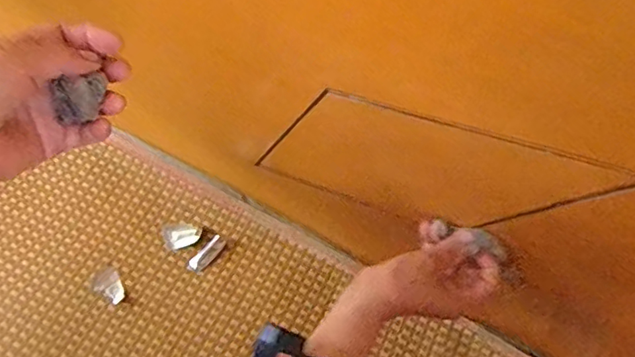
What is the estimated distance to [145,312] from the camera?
0.663m

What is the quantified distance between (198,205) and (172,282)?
0.353 ft

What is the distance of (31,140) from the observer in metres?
0.331

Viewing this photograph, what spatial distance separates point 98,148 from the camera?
0.744m

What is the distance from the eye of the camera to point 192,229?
706 mm

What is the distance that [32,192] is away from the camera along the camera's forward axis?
0.723 m

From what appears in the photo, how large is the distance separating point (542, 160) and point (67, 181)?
0.625 meters

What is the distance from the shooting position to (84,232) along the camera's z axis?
0.700m

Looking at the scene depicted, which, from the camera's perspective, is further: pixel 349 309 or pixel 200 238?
pixel 200 238

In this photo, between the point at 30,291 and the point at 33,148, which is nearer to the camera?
the point at 33,148

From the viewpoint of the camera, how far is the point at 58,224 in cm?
70.6

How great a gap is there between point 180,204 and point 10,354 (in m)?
0.267

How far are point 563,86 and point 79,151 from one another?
0.660 m

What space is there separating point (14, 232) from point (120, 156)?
0.166 metres

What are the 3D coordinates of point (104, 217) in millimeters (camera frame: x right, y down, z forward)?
(-287, 53, 711)

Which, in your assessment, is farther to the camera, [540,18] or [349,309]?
[349,309]

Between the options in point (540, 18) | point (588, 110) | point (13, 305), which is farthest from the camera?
point (13, 305)

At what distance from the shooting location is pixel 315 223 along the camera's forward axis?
706mm

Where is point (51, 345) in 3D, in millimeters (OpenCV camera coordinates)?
(-324, 204, 641)

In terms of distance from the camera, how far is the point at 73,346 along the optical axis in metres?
0.642

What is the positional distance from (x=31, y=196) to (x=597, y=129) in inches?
27.35

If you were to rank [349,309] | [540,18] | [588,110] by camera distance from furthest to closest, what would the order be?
[349,309], [588,110], [540,18]

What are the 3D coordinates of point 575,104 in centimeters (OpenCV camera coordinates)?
(15.4, -4.4, 30.8)
